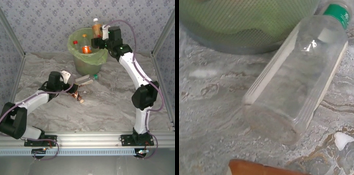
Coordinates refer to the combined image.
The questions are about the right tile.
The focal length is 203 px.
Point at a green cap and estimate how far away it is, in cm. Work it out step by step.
Pixel: (337, 13)
Opposite edges: (329, 0), (352, 16)
Span in the image = sqrt((352 - 329)^2 + (16 - 0)^2) = 28 px
True span ≈ 3.6 cm
Depth = focal length * true span / span in the image = 203 * 3.6 / 28 = 26.1 cm
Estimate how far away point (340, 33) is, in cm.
21.8
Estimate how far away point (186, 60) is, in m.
0.255
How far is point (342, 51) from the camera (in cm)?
21.0
